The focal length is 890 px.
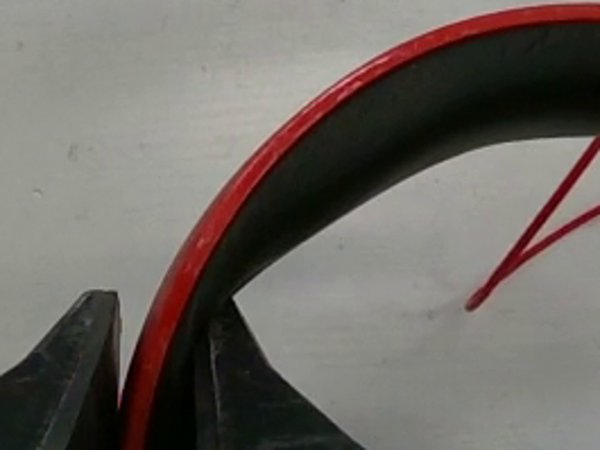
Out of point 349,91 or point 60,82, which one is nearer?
point 349,91

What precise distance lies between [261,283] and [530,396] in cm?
10.7

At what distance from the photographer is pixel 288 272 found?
32.8 centimetres

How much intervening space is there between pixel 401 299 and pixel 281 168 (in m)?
0.215

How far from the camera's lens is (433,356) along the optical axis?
0.333 m

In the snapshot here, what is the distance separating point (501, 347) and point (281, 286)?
8.3 centimetres

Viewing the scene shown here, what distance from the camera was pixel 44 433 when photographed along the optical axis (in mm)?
85

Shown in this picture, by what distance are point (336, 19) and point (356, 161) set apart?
8.17 inches

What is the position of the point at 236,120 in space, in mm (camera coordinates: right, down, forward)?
(-24, -38, 328)

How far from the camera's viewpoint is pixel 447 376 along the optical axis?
0.334 m

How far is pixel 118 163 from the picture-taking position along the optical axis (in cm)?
32.3

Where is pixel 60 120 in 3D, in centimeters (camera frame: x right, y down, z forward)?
(-8.9, -3.9, 32.1)

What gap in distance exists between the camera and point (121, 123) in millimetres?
324

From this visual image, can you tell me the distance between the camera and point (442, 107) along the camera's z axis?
0.462ft

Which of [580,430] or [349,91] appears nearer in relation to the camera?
[349,91]

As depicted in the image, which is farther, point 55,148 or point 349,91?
point 55,148

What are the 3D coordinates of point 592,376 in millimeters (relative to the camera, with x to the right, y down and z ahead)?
(105, 55, 339)

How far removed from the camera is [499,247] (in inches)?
13.28

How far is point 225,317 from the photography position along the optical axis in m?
0.127

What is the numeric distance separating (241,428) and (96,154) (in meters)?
0.249

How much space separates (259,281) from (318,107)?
20.7 cm
